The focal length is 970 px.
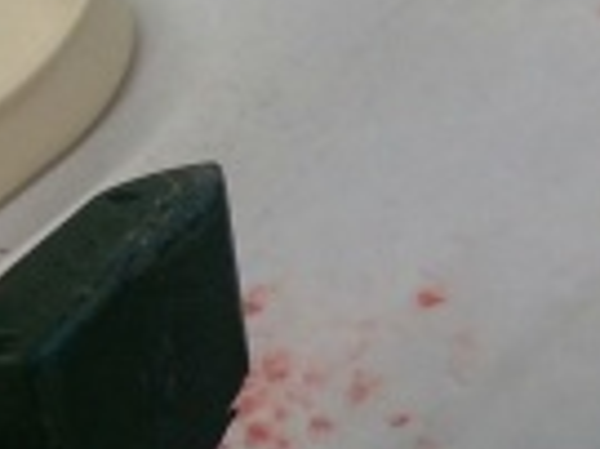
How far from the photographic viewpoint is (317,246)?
0.565 ft

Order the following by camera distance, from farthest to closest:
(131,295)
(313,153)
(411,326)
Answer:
(313,153), (411,326), (131,295)

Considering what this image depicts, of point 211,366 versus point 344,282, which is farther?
point 344,282

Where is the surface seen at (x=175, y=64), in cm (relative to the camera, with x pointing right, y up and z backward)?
(-2.5, 3.4, -22.0)

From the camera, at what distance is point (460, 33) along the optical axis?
0.19 meters

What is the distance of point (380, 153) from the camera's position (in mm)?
179

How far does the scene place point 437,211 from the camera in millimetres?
165

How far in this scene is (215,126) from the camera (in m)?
0.20

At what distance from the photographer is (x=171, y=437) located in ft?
0.30

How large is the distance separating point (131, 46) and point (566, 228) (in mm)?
113

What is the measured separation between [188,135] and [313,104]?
0.088 feet

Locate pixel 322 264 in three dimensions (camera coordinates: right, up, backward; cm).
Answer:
(0.4, -0.7, -16.9)

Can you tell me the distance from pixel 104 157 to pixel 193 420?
4.76 inches

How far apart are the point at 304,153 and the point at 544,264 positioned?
0.06 meters

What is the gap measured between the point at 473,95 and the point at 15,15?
0.408 feet

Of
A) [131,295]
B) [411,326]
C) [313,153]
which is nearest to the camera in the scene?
[131,295]

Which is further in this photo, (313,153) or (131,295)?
(313,153)

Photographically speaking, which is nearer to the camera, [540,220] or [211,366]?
[211,366]

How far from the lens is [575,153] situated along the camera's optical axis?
158 mm

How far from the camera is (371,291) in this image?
0.529 ft

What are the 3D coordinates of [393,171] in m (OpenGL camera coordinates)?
(0.017, 0.009, -0.175)

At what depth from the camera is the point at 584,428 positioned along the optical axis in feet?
0.43
